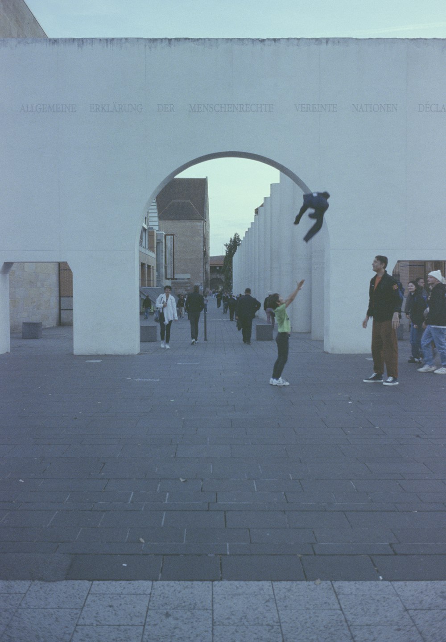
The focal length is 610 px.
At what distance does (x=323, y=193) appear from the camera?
3699 mm

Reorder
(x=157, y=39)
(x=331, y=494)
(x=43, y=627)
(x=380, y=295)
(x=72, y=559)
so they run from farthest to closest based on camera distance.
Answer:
(x=157, y=39) → (x=380, y=295) → (x=331, y=494) → (x=72, y=559) → (x=43, y=627)

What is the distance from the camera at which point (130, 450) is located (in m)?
5.88

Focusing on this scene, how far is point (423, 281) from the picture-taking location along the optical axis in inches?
511

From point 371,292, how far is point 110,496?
265 inches

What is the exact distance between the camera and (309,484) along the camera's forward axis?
4906 mm

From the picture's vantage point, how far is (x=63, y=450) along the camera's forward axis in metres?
5.87

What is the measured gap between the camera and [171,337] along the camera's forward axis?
1983 cm

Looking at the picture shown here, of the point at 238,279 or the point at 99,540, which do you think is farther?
the point at 238,279

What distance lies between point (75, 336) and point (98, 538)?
10396 mm

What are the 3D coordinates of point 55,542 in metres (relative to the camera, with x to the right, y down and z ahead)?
(-1.03, 1.36, 3.77)

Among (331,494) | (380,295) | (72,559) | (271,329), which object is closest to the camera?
(72,559)

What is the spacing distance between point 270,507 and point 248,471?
2.79 feet

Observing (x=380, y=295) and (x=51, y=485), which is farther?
(x=380, y=295)

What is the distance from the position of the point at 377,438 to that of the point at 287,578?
3212mm

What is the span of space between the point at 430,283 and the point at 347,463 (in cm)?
677

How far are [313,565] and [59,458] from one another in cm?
294

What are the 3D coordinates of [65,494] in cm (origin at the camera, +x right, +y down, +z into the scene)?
(-120, 132, 466)

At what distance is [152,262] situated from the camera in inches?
1972

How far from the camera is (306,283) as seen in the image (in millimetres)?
22656

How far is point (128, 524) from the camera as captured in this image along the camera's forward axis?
4.07 m

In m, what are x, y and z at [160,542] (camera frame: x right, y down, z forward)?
(-0.39, 1.36, 3.78)
